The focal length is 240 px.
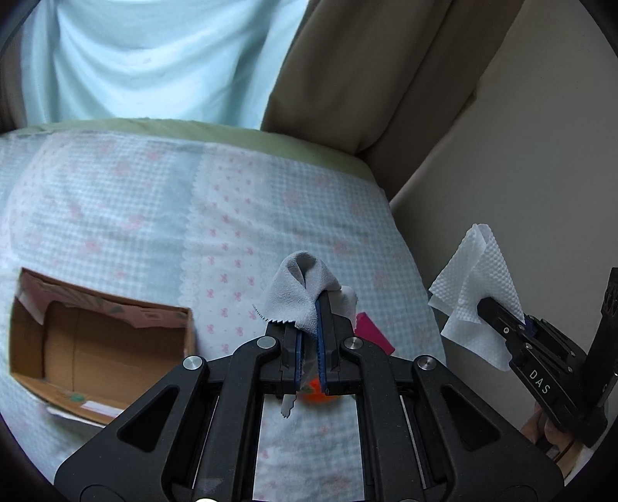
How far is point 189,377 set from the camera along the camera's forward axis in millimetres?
58

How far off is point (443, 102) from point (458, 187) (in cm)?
28.3

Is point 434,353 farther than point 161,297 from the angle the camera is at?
Yes

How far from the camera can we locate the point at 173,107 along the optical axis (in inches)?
28.22

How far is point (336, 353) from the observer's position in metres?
0.075

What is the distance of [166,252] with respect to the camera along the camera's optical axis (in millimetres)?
372

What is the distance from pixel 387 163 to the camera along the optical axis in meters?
0.802

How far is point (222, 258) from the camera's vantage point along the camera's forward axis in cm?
41.0

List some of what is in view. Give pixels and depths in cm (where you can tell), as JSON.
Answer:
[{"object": "open cardboard box", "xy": [96, 347]}, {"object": "towel", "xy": [475, 282], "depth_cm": 16.2}, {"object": "pale blue checked cover", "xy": [270, 200], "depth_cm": 52.6}, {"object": "grey suede cloth", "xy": [294, 297], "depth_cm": 10.3}]

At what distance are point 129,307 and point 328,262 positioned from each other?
14.81 inches

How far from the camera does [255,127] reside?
0.871 m

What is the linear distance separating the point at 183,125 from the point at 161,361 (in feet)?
2.000

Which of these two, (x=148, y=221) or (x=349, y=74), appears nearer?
(x=148, y=221)

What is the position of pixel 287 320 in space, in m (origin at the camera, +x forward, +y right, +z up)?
(0.092, -0.009, -0.034)

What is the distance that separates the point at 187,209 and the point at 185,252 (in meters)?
0.099

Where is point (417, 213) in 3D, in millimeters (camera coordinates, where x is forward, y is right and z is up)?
(796, 389, 82)

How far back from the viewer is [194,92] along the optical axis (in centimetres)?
69.6

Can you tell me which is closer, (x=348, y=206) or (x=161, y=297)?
(x=161, y=297)
